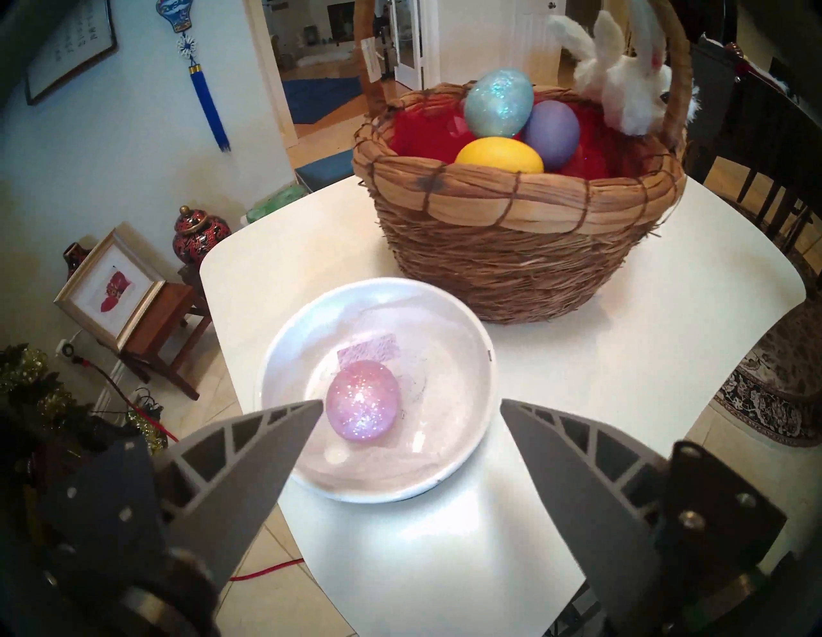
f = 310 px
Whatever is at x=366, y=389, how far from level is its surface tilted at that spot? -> Roughly 7°
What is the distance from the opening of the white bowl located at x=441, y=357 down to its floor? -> Roughly 4 centimeters
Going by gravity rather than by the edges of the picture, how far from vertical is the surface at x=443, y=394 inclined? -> Roughly 85°
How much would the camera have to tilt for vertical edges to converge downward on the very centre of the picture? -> Roughly 38°
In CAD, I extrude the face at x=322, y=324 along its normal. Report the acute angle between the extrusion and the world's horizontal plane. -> Roughly 14°
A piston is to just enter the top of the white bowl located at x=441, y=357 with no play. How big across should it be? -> Roughly 13 centimeters
